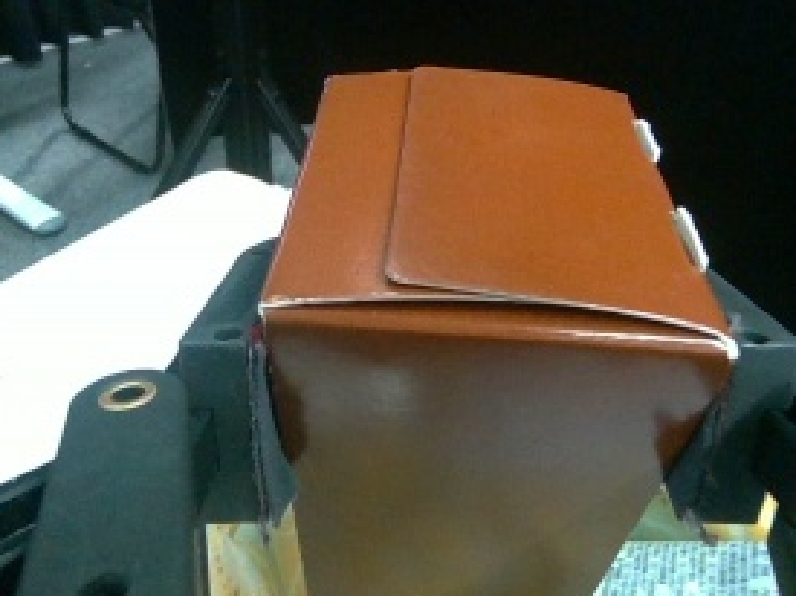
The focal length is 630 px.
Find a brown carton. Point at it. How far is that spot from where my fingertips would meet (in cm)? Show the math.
Where the fingertips would meet: at (458, 275), depth ≈ 11.2 cm
Brown carton: at (502, 345), depth ≈ 7.3 cm
Ahead = object depth - fingertip depth = 7.3 - 11.2 = -3.9 cm
Right of the fingertips ≈ 0.2 cm
Down from the fingertips ≈ 0.8 cm
Distance = sqrt(ahead^2 + right^2 + down^2) = sqrt((-3.9)^2 + 0.2^2 + 0.8^2) = 4.0 cm
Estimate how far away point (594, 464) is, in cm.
8.5
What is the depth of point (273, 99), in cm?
137.6
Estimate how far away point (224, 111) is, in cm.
139.0
